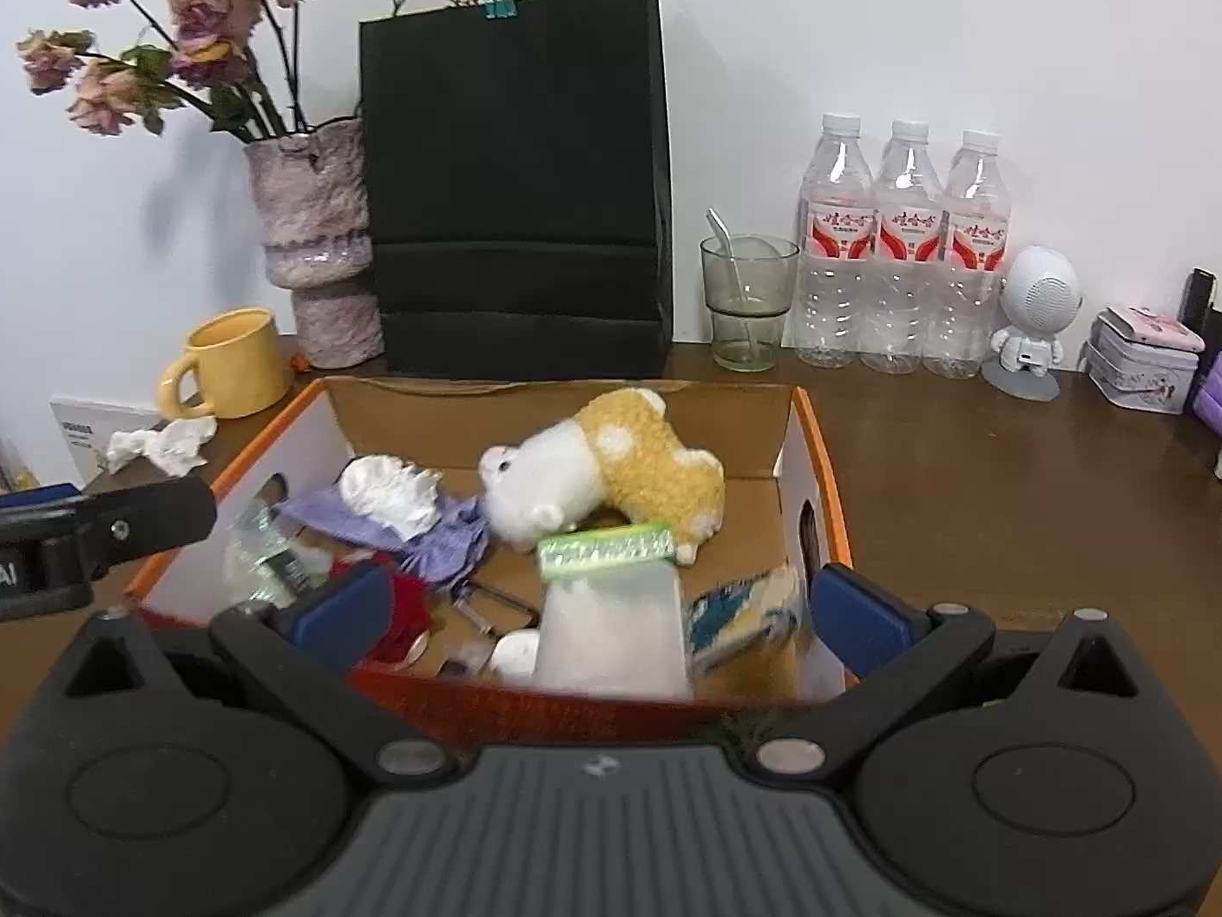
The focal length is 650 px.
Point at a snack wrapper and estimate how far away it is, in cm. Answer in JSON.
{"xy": [742, 614], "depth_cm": 28.0}
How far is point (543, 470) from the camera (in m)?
0.355
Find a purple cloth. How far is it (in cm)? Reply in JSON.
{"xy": [430, 527], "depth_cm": 35.0}
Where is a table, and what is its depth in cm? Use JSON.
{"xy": [994, 484], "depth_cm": 40.8}
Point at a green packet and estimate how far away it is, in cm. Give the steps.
Position in the image: (603, 540)
Edges: (537, 563), (673, 538)
Apparent size = √((673 − 537)² + (563 − 538)²) = 138 px
True size ≈ 6.7 cm
Distance = focal length × true size / apparent size = 650 × 6.7 / 138 = 31.6 cm
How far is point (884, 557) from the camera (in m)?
0.356
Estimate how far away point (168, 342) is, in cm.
81.1
